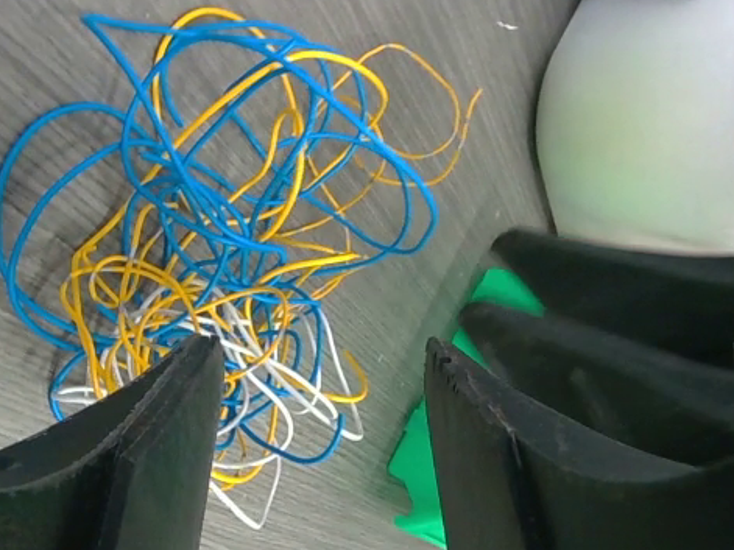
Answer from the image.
<question>Give me the direct distance from the point at (128, 16) to the point at (44, 324). (Unit: inches)</question>
<answer>3.7</answer>
<question>I'm trying to tell which is farther from the camera, the point at (257, 542) or the point at (44, 354).</question>
<answer>point at (257, 542)</answer>
<question>Camera-to-point at (128, 16) range in inches?</question>
<answer>6.8</answer>
<question>Range to the point at (44, 324) in inches?</question>
<answer>6.9</answer>
<question>How much is the distance from the point at (257, 542) to the point at (215, 245) in inches?</question>
<answer>5.9</answer>
<question>Depth of the point at (480, 310) from the viewer in inches?</question>
<answer>7.5</answer>
<question>Estimate how far from the lens the point at (543, 229) is. (Unit: inches)</question>
<answer>18.5</answer>
